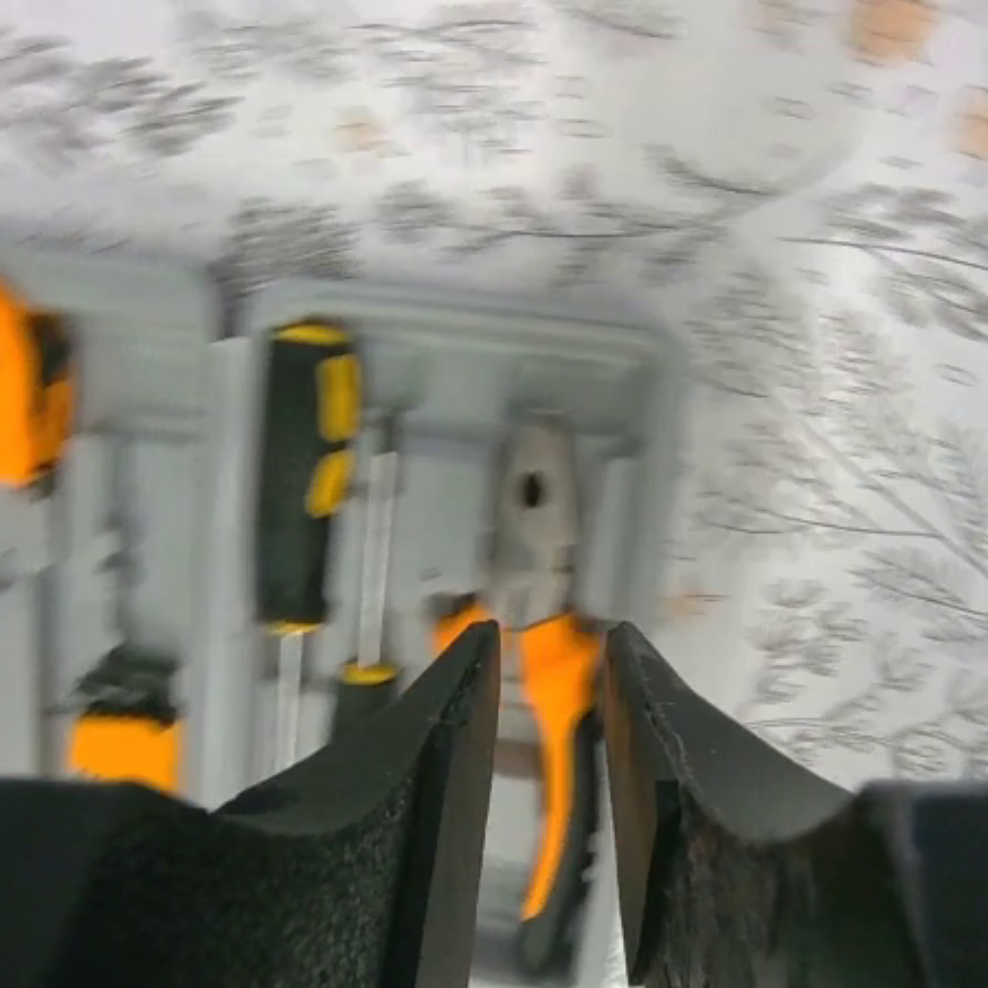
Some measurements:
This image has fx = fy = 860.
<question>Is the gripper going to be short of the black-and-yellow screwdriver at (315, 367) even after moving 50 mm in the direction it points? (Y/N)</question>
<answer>Y</answer>
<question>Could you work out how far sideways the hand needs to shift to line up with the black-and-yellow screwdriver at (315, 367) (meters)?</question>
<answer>0.063 to the left</answer>
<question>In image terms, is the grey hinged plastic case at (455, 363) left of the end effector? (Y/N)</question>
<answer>Y</answer>
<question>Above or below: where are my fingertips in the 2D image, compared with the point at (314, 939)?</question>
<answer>above</answer>
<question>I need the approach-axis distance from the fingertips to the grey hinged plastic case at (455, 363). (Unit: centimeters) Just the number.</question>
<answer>11.4</answer>
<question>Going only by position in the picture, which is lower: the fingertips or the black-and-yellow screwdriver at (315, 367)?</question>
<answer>the fingertips</answer>
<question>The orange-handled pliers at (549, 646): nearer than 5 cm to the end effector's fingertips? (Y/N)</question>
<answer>N</answer>
